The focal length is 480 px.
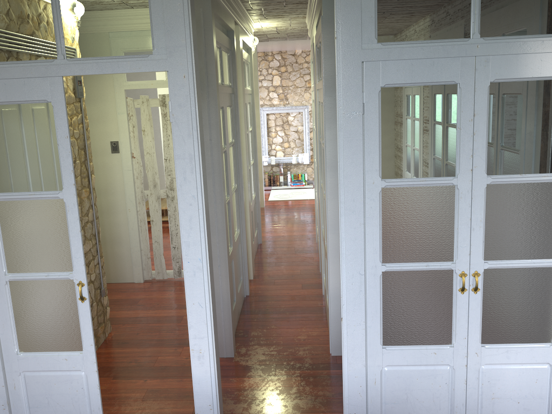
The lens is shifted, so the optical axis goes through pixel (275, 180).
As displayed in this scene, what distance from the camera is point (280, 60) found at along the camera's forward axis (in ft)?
34.2

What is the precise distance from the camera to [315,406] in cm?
317

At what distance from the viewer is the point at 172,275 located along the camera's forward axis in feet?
18.1

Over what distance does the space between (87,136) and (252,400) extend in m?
2.45

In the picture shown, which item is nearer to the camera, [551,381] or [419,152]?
[419,152]

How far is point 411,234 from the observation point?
7.79 feet

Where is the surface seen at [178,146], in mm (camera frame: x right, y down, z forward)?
(-473, -165, 2322)

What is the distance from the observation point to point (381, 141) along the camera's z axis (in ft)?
7.54

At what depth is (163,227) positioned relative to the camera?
7817 mm

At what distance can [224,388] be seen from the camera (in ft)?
11.2

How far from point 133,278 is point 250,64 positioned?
10.1 feet

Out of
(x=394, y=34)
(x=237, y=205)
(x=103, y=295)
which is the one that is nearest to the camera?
(x=394, y=34)

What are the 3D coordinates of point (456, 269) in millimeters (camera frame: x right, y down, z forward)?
(899, 446, 2379)

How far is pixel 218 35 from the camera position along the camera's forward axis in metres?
3.81

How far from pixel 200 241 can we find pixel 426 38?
1457 millimetres

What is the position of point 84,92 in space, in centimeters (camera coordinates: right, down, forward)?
(-159, -73, 397)

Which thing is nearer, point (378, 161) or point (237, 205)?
point (378, 161)

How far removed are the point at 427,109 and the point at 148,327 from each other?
331 cm

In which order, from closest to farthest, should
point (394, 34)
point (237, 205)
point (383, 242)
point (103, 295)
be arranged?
1. point (394, 34)
2. point (383, 242)
3. point (103, 295)
4. point (237, 205)

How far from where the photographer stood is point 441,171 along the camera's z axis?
7.58 feet

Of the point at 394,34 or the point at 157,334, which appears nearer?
the point at 394,34

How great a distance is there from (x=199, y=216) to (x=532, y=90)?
1.70m

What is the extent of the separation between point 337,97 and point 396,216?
655 mm
